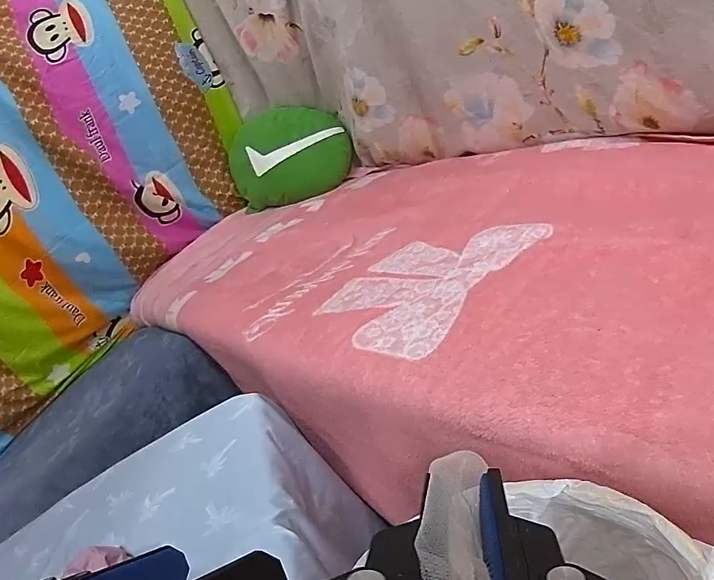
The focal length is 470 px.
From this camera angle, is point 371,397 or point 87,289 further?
point 87,289

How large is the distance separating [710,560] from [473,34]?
3.085 feet

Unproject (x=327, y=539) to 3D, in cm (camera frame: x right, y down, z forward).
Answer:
(-3.7, 23.4, 41.1)

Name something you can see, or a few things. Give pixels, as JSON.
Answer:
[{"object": "white mesh net", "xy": [453, 535]}]

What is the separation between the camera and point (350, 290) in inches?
24.29

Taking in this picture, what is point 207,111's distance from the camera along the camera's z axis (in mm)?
1270

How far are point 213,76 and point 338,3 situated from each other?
17.88 inches

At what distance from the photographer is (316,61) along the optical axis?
1.177 meters

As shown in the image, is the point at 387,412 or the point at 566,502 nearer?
the point at 566,502

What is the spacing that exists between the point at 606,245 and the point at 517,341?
6.90 inches

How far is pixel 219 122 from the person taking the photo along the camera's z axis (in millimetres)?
1309

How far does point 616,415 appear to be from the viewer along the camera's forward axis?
27.2 cm

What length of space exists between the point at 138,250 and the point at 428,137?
0.784m

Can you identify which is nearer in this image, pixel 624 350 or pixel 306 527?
pixel 624 350

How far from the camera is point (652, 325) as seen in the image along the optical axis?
0.329 m

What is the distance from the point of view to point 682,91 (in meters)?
0.616

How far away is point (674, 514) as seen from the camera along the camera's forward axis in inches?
8.37

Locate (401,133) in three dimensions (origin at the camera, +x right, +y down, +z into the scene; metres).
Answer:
(0.098, -0.398, 1.159)
